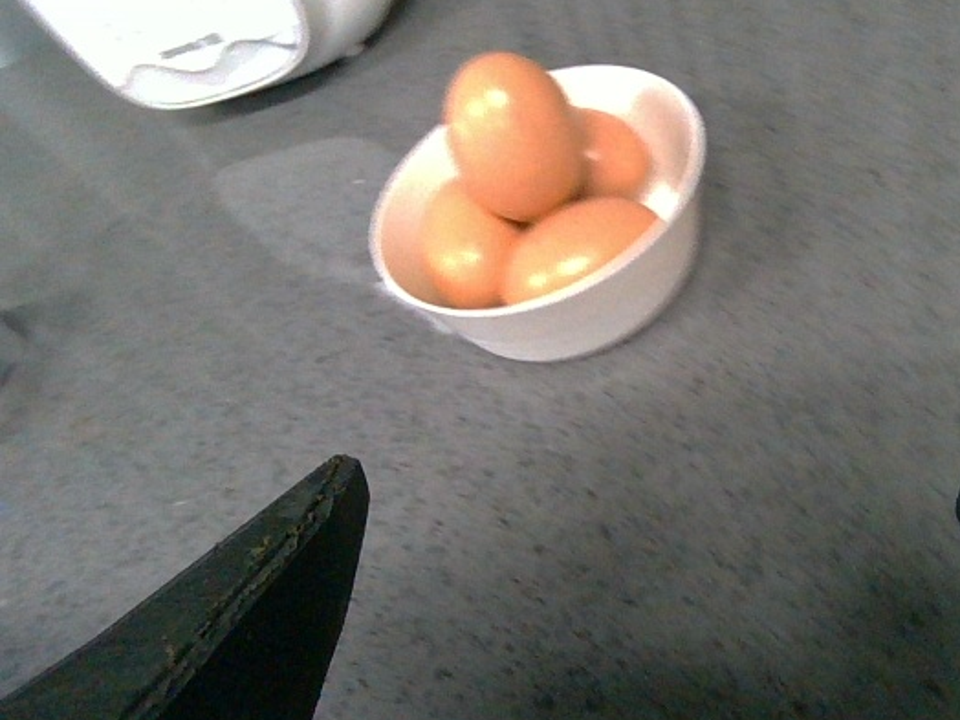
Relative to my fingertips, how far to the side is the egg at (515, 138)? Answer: 0.030 metres to the left
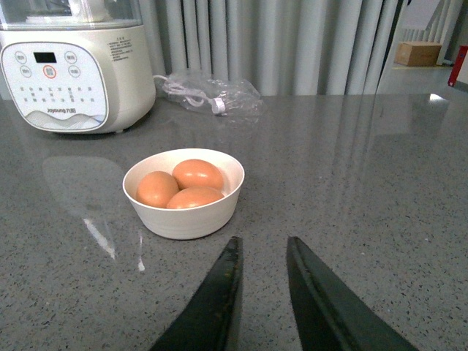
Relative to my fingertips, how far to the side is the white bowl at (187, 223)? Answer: 0.049 metres to the left
